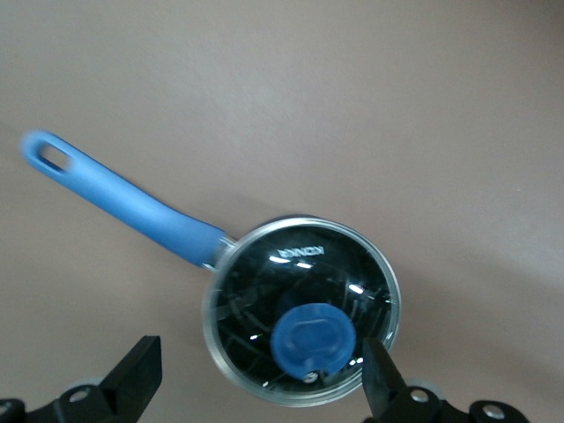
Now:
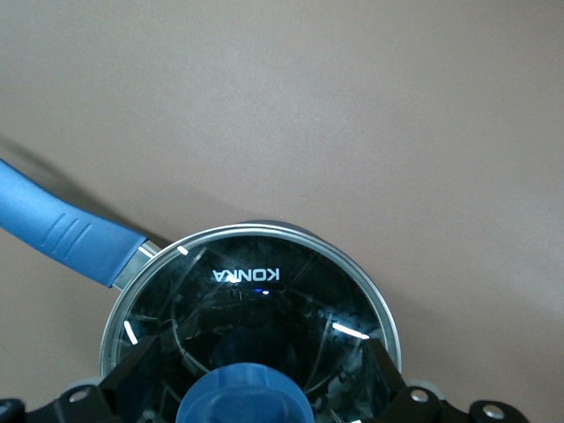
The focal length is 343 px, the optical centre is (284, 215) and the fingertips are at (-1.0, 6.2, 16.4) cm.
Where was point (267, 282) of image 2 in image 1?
[315, 256]
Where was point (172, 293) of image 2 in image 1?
[250, 266]
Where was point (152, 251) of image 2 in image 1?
[227, 240]
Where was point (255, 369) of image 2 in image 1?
[318, 304]
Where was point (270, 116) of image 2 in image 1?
[295, 137]
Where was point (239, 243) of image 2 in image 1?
[294, 231]
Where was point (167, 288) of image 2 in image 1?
[247, 264]
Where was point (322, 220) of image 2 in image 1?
[336, 212]
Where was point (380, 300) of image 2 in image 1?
[387, 266]
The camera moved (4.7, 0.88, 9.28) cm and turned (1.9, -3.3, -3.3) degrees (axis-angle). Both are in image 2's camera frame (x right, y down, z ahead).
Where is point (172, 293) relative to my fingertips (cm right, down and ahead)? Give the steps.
In image 1: (250, 266)
Lens distortion: small
Corrected for the turn = (250, 266) rotated by (-1.9, 3.3, 3.3) degrees = (267, 276)
Shift in x = 267 − 172 = 95 px
Pixels from centre = 267 − 284 = -17 px
Depth = (focal length × move right − pixels from centre × move ahead) / shift = (343 × 4.7 − (-17) × 9.28) / 95 = (1612.1 − (-157.76)) / 95 = 1769.86 / 95 = 18.6 cm
Right of the camera = (x − centre x) × depth / focal length = (172 − 284) × 18.6 / 343 = -6.1 cm
Down from the camera = (y − centre y) × depth / focal length = (293 − 215) × 18.6 / 343 = 4.2 cm
From the fingertips = (right, down, depth) − fingertips = (-6.1, 4.2, 18.6) − (-1.0, 6.2, 16.4) = (-5.1, -2.0, 2.2) cm
Between the fingers? no
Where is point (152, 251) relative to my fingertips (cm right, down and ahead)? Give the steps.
In image 1: (227, 240)
Lens distortion: small
Corrected for the turn = (227, 240) rotated by (-1.9, 3.3, 3.3) degrees = (245, 248)
Shift in x = 245 − 152 = 93 px
Pixels from centre = 245 − 284 = -39 px
Depth = (focal length × move right − pixels from centre × move ahead) / shift = (343 × 4.7 − (-39) × 9.28) / 93 = (1612.1 − (-361.92)) / 93 = 1974.02 / 93 = 21.2 cm
Right of the camera ≈ -8.3 cm
Down from the camera ≈ 2.3 cm
From the fingertips = (right, down, depth) − fingertips = (-8.3, 2.3, 21.2) − (-1.0, 6.2, 16.4) = (-7.3, -3.9, 4.8) cm
Between the fingers? no
